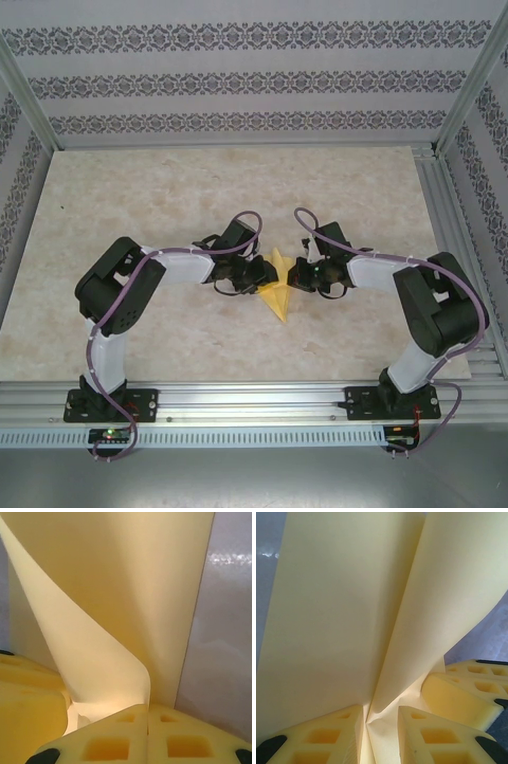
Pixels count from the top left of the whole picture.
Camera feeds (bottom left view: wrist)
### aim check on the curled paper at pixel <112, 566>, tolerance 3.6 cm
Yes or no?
no

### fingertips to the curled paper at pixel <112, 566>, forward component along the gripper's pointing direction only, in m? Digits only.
0.02

